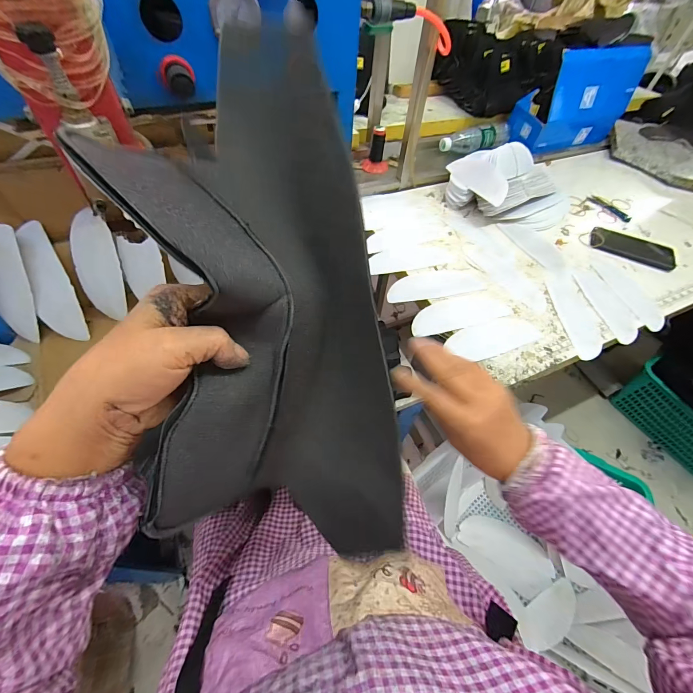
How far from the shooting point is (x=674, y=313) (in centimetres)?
65.8

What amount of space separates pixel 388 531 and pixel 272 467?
0.368ft

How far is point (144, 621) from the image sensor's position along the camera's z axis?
2.944ft

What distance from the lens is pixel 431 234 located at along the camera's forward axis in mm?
721

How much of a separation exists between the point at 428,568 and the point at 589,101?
124.1 centimetres

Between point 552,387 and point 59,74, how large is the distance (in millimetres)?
1526

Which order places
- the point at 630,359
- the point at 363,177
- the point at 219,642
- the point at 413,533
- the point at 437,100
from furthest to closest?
1. the point at 630,359
2. the point at 437,100
3. the point at 363,177
4. the point at 413,533
5. the point at 219,642

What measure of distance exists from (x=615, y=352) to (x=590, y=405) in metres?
0.280

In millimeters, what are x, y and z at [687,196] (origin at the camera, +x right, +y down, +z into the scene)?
(943, -416, 913)

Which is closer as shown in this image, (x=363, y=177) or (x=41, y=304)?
(x=41, y=304)

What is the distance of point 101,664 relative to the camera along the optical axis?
2.224ft

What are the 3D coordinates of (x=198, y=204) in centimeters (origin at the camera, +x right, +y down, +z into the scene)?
(-9.0, -8.7, 20.2)

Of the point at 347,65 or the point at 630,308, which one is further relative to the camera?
the point at 630,308

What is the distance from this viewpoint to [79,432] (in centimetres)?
17.5

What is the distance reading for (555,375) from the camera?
133.1 centimetres

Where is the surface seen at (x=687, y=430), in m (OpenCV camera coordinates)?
(1.188, 0.293, 1.150)

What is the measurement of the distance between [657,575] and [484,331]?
1.218 feet

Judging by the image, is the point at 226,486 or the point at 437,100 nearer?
the point at 226,486

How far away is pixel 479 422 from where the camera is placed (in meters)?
0.296

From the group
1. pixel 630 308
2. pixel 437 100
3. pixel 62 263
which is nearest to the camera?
pixel 62 263

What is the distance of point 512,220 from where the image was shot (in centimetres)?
76.3

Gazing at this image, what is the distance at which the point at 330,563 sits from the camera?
1.244ft

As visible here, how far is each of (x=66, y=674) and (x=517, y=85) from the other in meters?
1.451
